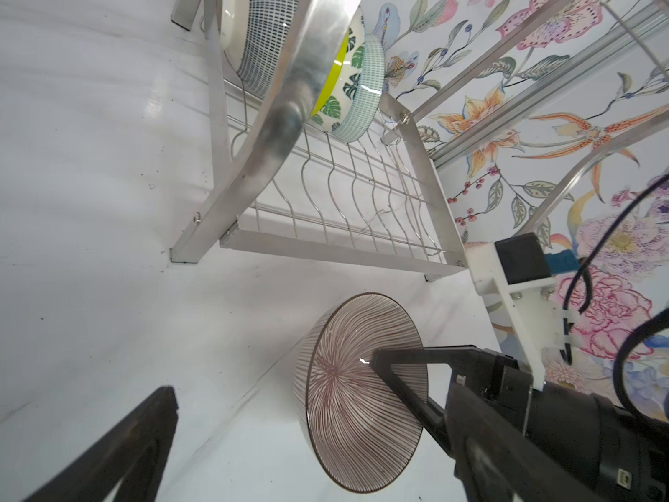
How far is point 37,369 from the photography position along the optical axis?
0.448 feet

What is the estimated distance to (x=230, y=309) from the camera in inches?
8.75

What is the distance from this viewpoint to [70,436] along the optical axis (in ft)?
0.45

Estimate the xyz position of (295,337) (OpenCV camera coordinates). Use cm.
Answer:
(-3.7, 7.4, 25.6)

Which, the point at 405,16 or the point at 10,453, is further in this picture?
the point at 405,16

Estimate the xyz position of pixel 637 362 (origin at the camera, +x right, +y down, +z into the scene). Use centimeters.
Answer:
(49.2, 17.0, 50.6)

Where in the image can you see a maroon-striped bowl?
(332,391)

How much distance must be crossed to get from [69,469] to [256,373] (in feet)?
0.55

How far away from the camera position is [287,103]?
116mm

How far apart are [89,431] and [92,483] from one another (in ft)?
0.41

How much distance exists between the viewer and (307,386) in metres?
0.17

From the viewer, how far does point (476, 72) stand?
0.45 metres

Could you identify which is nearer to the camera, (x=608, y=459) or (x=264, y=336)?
(x=608, y=459)

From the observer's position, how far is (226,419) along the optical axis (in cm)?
19.3

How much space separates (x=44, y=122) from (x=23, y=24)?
80 millimetres

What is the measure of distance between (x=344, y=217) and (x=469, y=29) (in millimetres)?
428

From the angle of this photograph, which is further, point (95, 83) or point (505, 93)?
point (505, 93)

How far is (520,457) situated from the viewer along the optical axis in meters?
0.07
